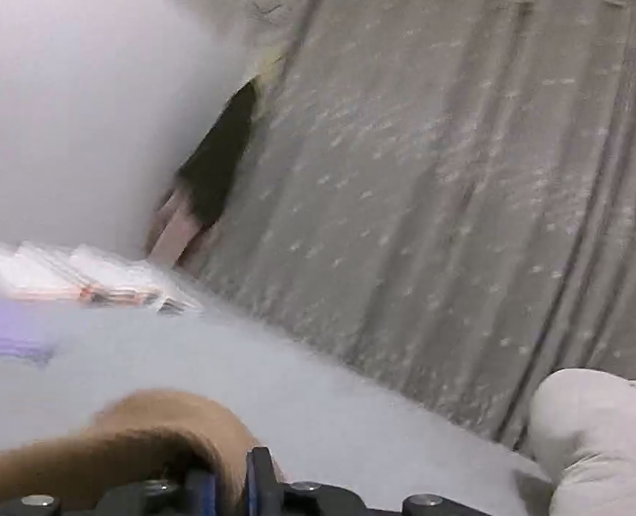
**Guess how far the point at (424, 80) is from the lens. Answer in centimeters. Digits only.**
266.6

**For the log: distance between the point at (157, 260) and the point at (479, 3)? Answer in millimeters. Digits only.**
2151

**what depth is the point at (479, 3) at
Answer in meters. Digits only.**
2.630

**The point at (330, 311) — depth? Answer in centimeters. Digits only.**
264.7

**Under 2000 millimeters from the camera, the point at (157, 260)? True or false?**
false

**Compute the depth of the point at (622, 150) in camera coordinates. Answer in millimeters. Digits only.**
2309

